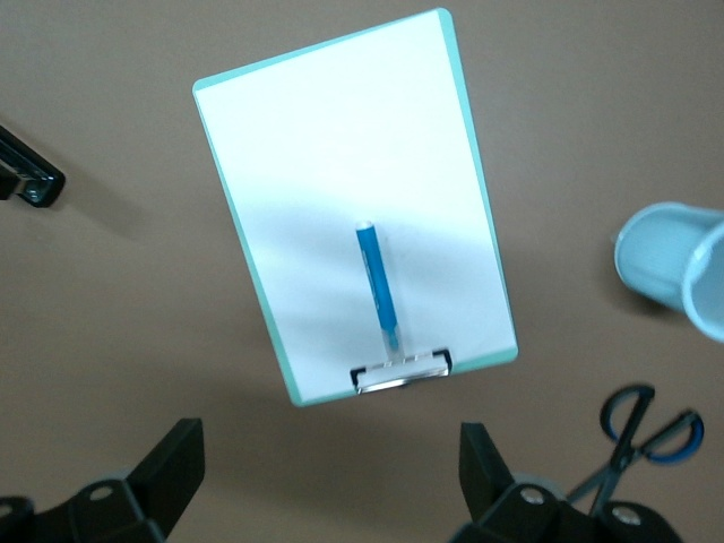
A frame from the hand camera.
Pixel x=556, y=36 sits 349 millimeters from the camera.
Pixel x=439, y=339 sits 407 millimeters from the camera.
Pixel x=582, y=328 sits 401 millimeters from the camera.
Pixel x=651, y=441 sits 418 millimeters from the camera.
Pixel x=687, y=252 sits 292 millimeters from the camera.
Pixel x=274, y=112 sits 371 millimeters from the camera.
